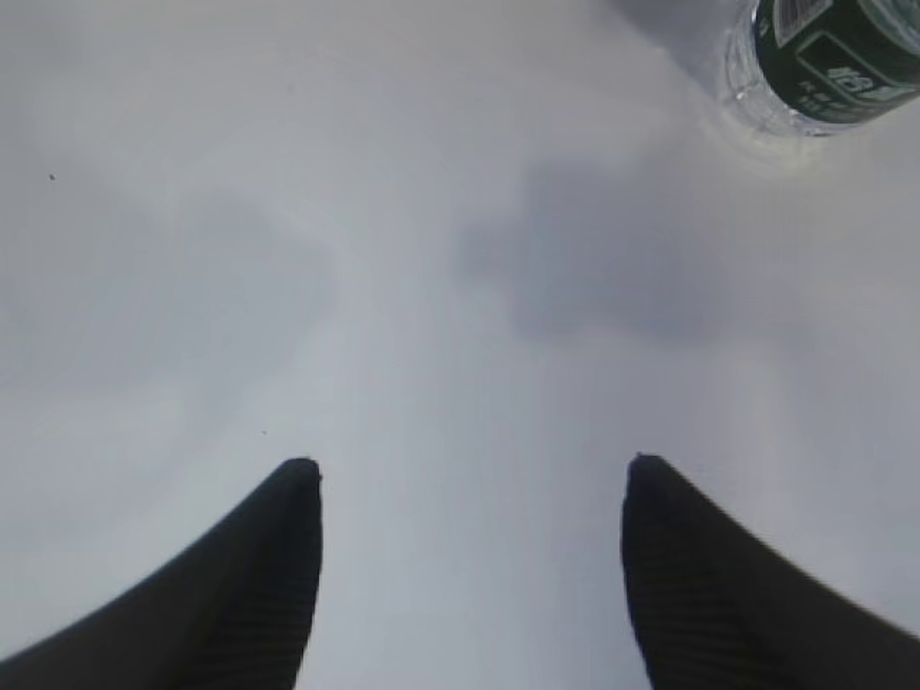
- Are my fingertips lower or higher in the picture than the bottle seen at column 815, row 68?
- Lower
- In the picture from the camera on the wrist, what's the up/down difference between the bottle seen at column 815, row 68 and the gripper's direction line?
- Up: 0.067m
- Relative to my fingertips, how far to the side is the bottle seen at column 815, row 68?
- Right: 0.103m
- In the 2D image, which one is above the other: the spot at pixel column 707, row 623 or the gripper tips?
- The gripper tips
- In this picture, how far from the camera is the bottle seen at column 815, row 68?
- About 0.213m
